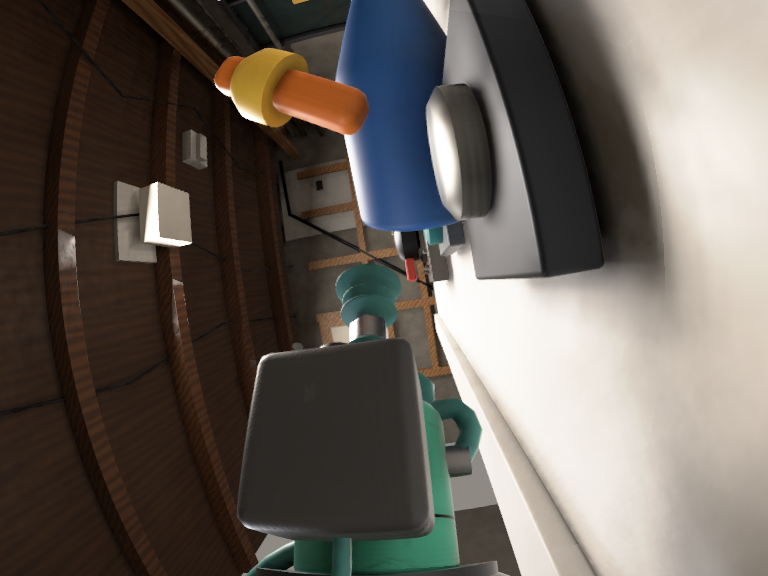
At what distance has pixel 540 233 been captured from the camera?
7.6cm

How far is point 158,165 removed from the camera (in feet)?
5.93

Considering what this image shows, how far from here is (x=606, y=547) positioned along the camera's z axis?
81 mm

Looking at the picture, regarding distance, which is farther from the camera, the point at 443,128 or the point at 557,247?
the point at 443,128

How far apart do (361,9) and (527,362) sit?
222mm

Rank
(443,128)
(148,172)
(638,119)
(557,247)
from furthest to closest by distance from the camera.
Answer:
(148,172), (443,128), (557,247), (638,119)

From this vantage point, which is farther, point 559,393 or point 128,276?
point 128,276

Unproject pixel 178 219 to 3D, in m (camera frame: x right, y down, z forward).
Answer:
(-1.130, -0.377, 1.719)

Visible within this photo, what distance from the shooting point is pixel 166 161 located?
180.8 cm

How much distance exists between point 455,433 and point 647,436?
433.5 centimetres

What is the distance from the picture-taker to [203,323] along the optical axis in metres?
2.27

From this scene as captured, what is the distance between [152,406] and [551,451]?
81.06 inches

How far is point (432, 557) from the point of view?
0.191 feet

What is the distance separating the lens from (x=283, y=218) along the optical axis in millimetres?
4089

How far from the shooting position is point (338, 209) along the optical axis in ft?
13.07

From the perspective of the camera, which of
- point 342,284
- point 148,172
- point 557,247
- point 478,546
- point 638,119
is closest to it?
point 638,119

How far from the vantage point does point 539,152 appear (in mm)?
76

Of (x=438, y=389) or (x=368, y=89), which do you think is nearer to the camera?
(x=368, y=89)

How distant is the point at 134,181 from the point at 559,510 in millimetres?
2297

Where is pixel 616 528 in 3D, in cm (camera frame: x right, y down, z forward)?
(7.2, 7.4, 7.6)

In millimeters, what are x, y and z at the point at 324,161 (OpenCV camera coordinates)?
(-714, -1519, 4072)

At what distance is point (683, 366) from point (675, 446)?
1.9 cm

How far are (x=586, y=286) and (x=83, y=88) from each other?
201.7 centimetres
